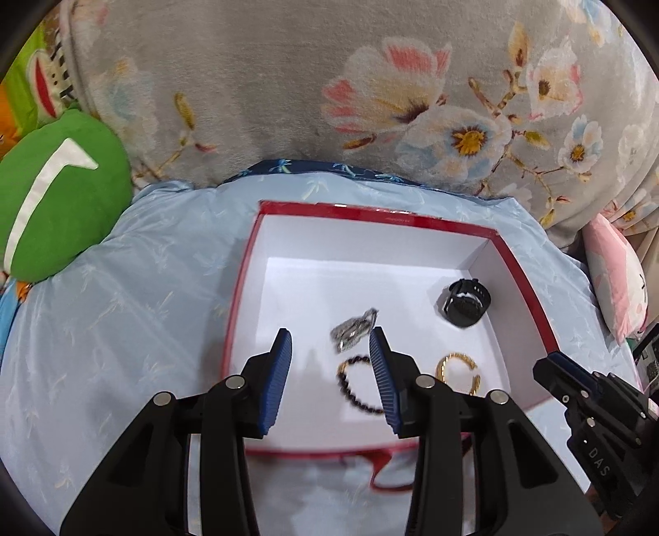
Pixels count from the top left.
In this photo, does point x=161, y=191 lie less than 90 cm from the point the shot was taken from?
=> yep
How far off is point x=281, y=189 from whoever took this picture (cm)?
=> roughly 36.6 cm
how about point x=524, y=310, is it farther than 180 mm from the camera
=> yep
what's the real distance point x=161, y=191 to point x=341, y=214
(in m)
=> roughly 0.353 m
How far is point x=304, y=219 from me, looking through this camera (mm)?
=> roughly 291 mm
